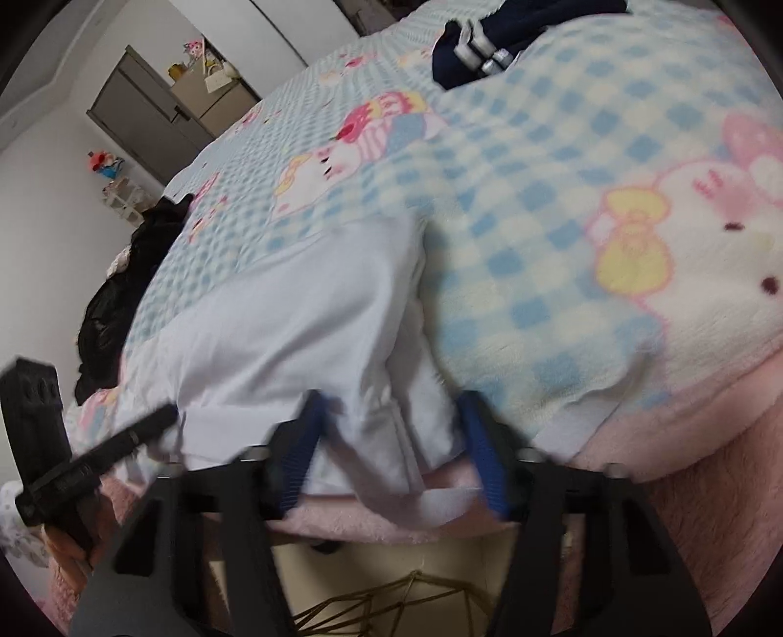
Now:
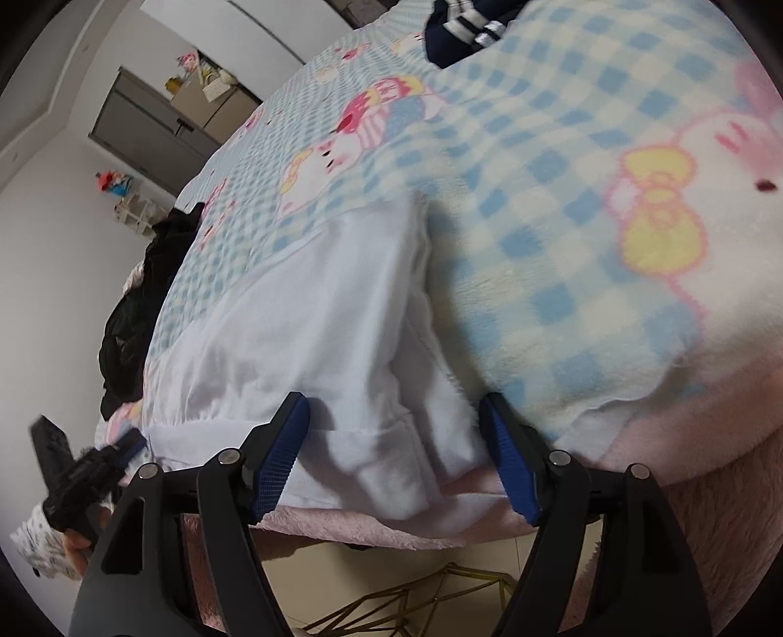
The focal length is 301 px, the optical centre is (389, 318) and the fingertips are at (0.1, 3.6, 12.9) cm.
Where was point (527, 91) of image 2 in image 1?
[525, 123]
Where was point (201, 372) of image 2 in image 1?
[193, 362]
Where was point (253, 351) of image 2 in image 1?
[248, 344]
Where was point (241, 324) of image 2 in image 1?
[235, 318]
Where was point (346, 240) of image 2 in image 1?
[346, 249]
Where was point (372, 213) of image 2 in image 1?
[375, 227]
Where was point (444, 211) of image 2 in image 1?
[438, 229]
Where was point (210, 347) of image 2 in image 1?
[202, 338]
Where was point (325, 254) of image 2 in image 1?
[324, 259]
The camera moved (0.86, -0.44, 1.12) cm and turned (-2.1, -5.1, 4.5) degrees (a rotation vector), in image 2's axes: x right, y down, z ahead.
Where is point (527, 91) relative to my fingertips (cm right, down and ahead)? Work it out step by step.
Same point in image 1: (525, 123)
Lens distortion: too large to triangulate
Depth by eye ~ 12.2 cm
Right of the camera ~ 7.9 cm
Down from the camera ~ -13.0 cm
From the fingertips = (right, down, depth) - fingertips = (7.9, -13.0, 12.2) - (0.1, 3.6, 12.9) = (7.8, -16.6, -0.7) cm
Is that point where the fingertips would close? no
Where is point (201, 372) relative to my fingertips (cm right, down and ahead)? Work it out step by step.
Same point in image 1: (193, 362)
Lens distortion: too large to triangulate
Depth by eye ~ 16.0 cm
Right of the camera ~ -11.8 cm
Down from the camera ~ 3.4 cm
From the fingertips = (right, down, depth) - fingertips = (-11.8, 3.4, 16.0) - (0.1, 3.6, 12.9) = (-11.9, -0.2, 3.1) cm
Is that point where the fingertips would close? no
